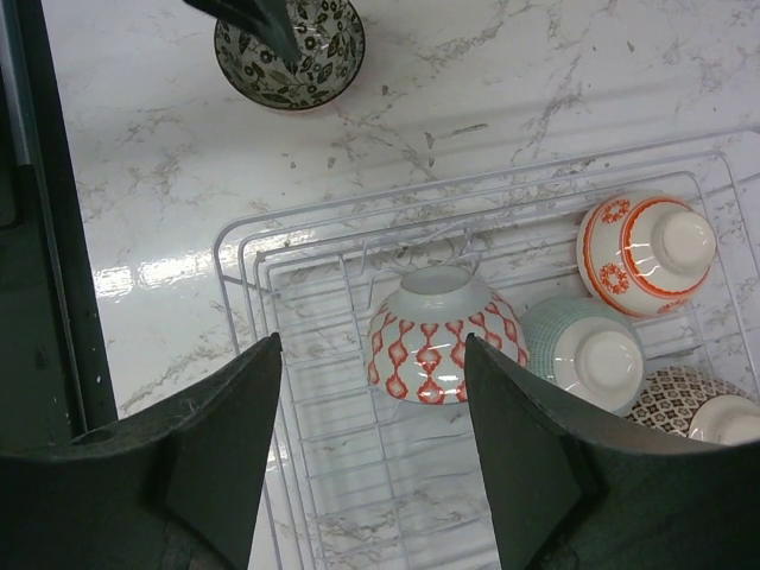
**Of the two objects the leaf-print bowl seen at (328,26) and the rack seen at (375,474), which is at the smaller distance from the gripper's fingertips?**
rack

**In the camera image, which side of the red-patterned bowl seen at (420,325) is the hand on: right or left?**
left

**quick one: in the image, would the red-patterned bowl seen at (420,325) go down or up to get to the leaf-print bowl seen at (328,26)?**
up

